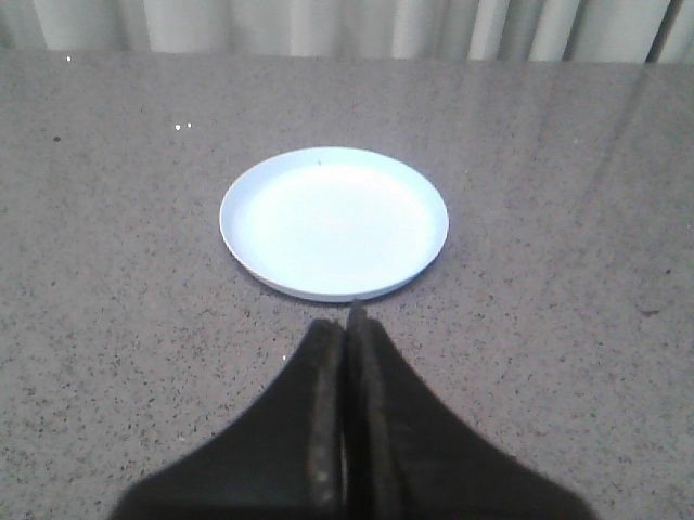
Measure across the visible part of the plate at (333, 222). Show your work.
Real span ≈ 17.9 cm
Edge pixels: (219, 224), (449, 224)
Span in the image = 449 - 219 = 230 px
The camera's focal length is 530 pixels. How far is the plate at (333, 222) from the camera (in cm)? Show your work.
Distance from the camera = focal length · real span / span in the image = 530 · 17.9 / 230 = 41.2 cm
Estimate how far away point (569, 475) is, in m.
0.296
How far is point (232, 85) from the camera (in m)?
0.618
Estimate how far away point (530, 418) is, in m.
0.320
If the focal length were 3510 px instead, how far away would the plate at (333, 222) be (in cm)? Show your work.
Distance from the camera = focal length · real span / span in the image = 3510 · 17.9 / 230 = 273.2 cm
